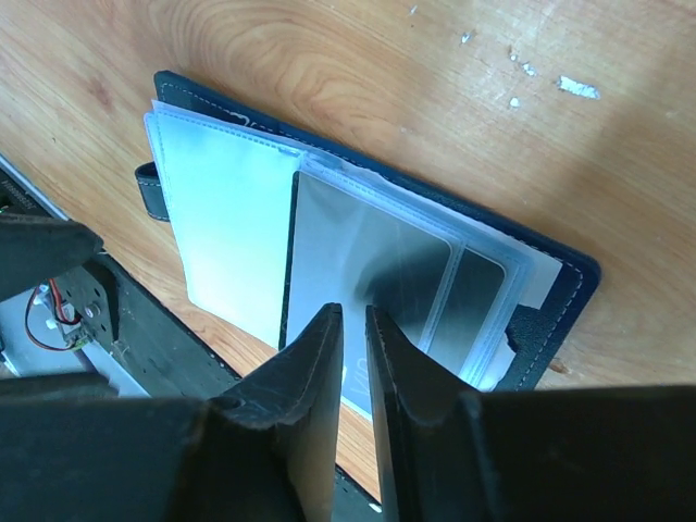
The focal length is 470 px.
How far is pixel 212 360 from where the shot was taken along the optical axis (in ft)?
0.887

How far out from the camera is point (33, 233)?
0.467 ft

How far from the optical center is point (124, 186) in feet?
0.777

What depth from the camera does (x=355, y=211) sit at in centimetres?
13.8

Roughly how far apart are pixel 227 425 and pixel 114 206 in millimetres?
249

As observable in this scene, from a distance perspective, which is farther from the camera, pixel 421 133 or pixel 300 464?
pixel 421 133

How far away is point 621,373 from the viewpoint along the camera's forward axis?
0.392 feet

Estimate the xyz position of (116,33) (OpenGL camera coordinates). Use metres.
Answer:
(-0.089, 0.088, -0.180)

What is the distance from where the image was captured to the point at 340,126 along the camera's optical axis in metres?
0.137

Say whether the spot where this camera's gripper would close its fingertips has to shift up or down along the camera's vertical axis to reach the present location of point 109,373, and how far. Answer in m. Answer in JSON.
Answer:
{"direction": "down", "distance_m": 0.079}

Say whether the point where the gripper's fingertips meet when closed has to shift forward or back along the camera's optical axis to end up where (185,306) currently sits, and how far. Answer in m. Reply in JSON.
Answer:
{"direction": "forward", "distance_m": 0.112}

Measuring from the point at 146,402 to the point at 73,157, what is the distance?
10.61 inches

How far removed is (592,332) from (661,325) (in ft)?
0.053

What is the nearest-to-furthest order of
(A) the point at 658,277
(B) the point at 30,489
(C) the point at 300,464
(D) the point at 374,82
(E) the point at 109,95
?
(B) the point at 30,489
(C) the point at 300,464
(A) the point at 658,277
(D) the point at 374,82
(E) the point at 109,95

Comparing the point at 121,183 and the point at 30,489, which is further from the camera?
the point at 121,183

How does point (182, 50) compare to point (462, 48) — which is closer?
point (462, 48)

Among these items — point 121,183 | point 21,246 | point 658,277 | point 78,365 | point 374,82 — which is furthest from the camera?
point 78,365

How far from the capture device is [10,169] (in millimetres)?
325

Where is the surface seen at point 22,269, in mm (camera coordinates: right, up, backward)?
(-104, -3, -150)

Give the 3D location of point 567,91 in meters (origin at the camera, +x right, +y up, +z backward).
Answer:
(0.046, 0.036, -0.096)

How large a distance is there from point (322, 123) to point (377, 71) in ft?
0.086

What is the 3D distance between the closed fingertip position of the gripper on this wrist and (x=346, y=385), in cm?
4.2

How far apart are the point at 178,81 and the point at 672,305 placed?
0.163 metres

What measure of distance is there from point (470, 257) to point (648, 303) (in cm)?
4.3

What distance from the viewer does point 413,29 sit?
0.360ft

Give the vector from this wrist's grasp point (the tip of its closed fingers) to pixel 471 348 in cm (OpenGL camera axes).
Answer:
(3.8, -0.9, 1.3)

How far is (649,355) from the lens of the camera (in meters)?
0.112
